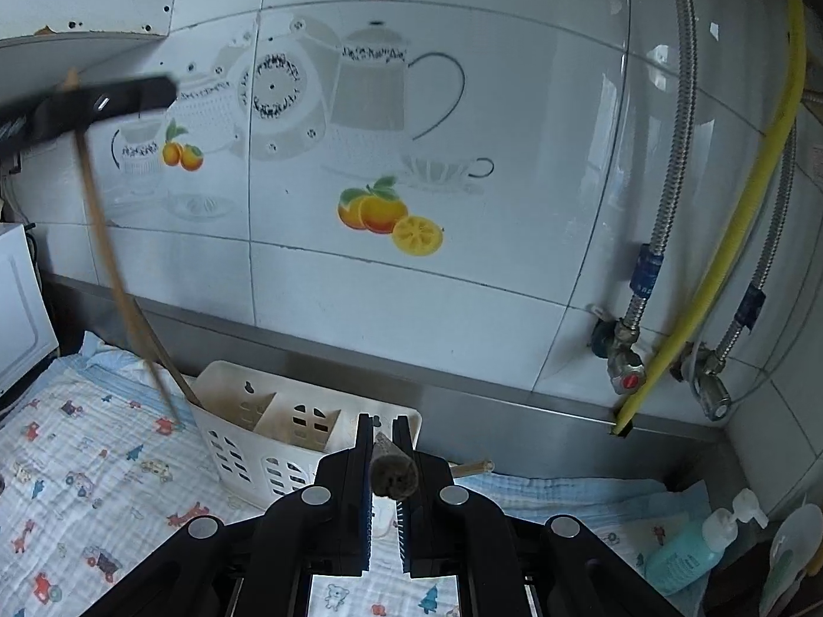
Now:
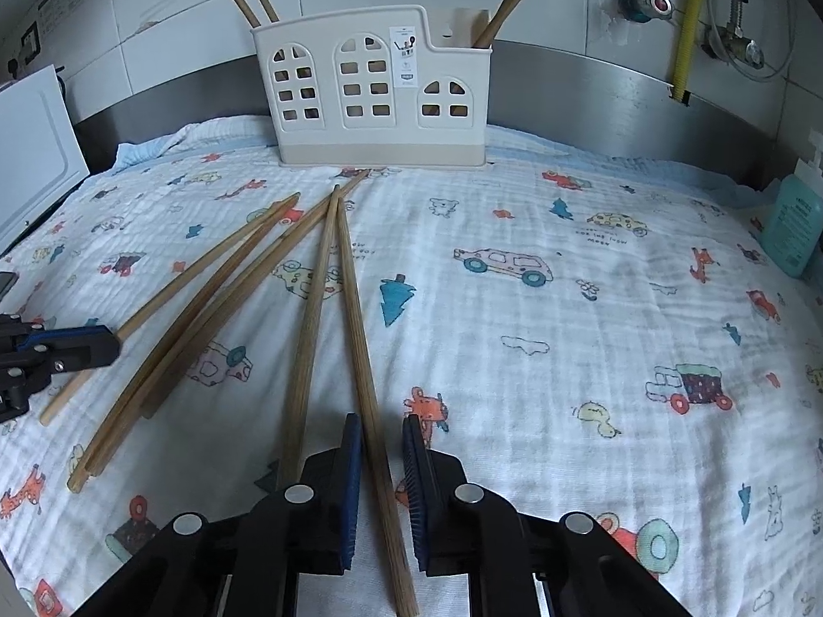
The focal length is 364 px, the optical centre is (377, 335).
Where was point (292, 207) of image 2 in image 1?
hidden
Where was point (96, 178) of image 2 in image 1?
[63, 363]
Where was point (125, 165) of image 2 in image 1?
[90, 364]
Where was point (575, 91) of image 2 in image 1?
[506, 433]
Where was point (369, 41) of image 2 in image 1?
[290, 465]
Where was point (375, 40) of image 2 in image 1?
[296, 466]
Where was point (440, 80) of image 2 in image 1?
hidden
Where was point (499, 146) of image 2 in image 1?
hidden
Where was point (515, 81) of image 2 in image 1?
[448, 421]
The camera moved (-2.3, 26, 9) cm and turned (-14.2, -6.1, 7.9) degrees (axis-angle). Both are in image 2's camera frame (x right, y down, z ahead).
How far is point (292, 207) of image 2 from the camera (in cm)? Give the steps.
In image 1: hidden, so can't triangulate
Depth ≈ 25.2 cm
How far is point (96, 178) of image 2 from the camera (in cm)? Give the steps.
In image 1: (63, 363)
Lens distortion: too large to triangulate
Depth ≈ 42.2 cm
